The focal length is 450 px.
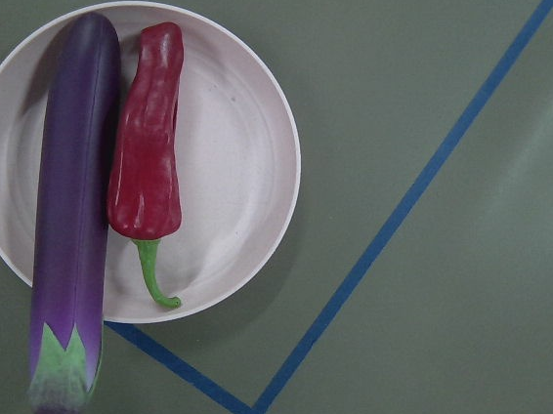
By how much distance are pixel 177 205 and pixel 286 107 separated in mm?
95

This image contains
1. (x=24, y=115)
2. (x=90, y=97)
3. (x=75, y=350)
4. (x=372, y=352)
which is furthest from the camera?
(x=372, y=352)

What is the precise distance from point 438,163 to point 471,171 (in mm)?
27

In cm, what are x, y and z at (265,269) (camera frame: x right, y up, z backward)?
(-0.8, -4.4, -31.7)

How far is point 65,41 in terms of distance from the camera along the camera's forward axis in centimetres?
27.0

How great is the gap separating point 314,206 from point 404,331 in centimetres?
11.4

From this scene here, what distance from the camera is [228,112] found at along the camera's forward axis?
1.023 feet

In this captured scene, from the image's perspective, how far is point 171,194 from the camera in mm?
262

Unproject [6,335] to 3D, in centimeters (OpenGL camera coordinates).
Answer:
(-17.6, -8.4, -28.8)

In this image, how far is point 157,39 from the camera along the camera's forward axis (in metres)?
0.277

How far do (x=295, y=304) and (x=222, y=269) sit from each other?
59mm

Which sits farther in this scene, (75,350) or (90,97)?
(90,97)

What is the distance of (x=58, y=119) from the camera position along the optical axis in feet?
0.843

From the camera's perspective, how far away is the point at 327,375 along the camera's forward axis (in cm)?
32.2

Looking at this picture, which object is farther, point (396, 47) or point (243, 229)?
point (396, 47)

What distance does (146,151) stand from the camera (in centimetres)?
25.8

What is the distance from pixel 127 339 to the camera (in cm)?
30.1

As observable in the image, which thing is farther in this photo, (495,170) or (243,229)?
(495,170)

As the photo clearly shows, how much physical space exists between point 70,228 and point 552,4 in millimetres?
387

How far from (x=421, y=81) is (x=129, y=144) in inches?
8.52

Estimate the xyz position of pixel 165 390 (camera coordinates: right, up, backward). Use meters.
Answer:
(-0.075, -0.124, -0.303)

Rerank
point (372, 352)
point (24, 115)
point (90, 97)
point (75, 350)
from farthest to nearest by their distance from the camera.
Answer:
point (372, 352), point (24, 115), point (90, 97), point (75, 350)

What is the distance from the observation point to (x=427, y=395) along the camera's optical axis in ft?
1.094
